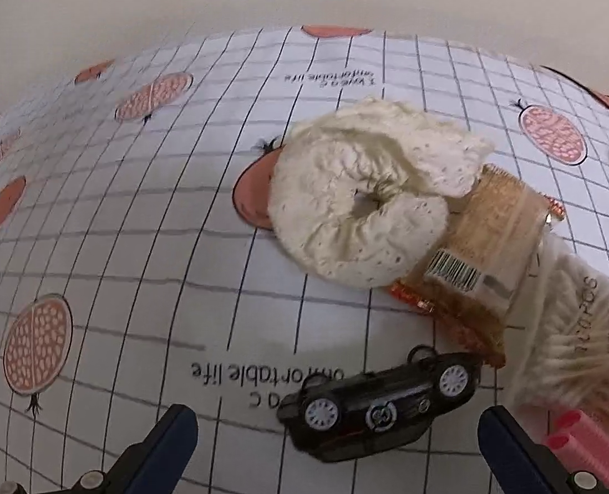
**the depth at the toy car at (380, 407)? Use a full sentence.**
The distance between the lens and the toy car at (380, 407) is 9 centimetres.

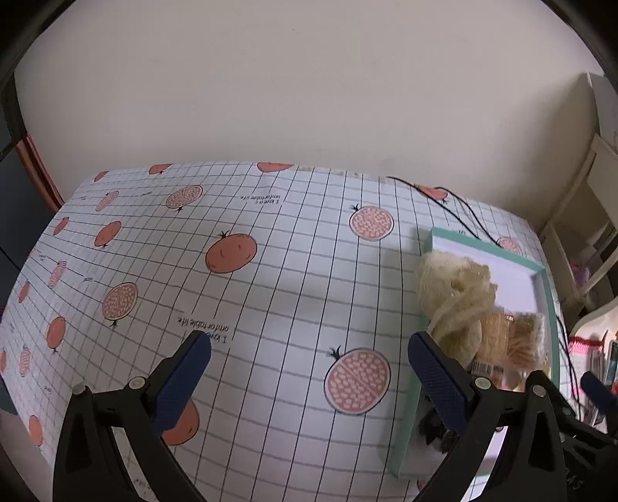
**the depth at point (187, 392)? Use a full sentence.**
The distance between the lens and point (187, 392) is 8 centimetres.

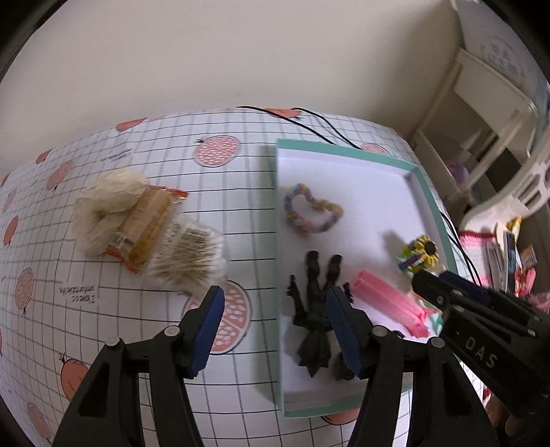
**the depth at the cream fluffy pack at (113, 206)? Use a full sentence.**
The distance between the lens and the cream fluffy pack at (113, 206) is 17 centimetres.

